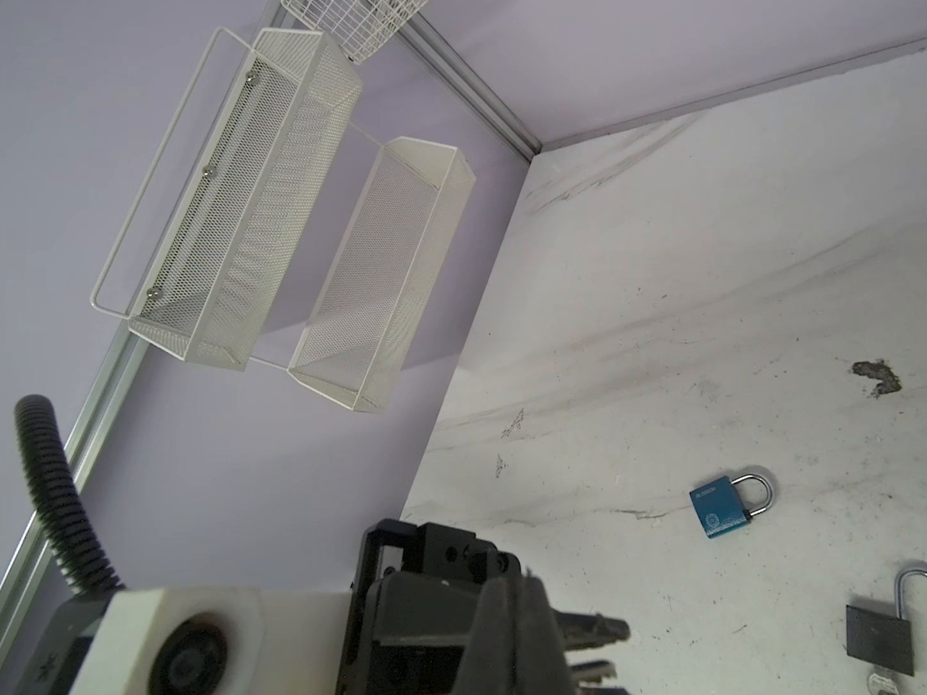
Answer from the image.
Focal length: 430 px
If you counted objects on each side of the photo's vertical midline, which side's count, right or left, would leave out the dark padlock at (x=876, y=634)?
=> left
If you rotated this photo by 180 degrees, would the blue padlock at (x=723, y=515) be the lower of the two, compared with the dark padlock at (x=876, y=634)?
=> yes
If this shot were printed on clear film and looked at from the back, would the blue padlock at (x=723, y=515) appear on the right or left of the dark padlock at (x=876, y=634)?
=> right
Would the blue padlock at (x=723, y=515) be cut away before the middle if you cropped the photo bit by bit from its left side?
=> no
